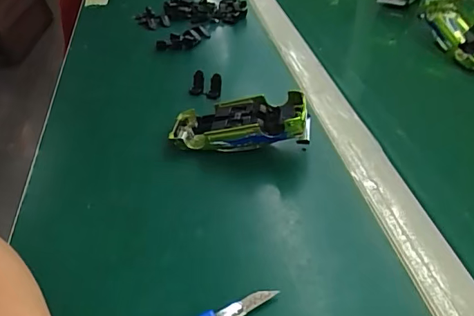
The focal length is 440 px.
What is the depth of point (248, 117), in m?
0.412
